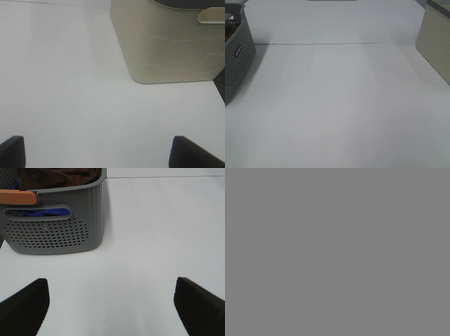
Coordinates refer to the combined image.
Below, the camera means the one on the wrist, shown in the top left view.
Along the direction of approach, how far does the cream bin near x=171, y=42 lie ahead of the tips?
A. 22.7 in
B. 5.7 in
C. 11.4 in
C. 11.4 in

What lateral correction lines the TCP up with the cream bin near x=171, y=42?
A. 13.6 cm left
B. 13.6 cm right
B. 13.6 cm right

